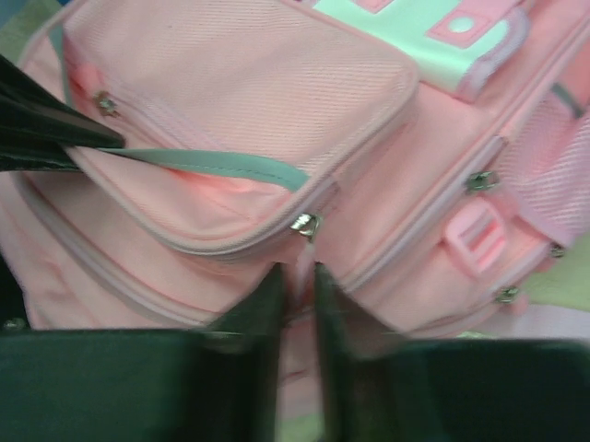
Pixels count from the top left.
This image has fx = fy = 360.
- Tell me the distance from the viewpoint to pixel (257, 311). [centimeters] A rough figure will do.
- approx. 9 centimeters
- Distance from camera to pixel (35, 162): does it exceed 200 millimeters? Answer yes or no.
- no
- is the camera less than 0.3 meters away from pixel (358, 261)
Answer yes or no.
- yes
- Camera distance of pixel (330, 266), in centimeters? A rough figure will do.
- approx. 15 centimeters
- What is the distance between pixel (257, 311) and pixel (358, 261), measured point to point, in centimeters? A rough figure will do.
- approx. 7 centimeters
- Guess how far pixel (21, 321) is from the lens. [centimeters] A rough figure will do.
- approx. 32 centimeters
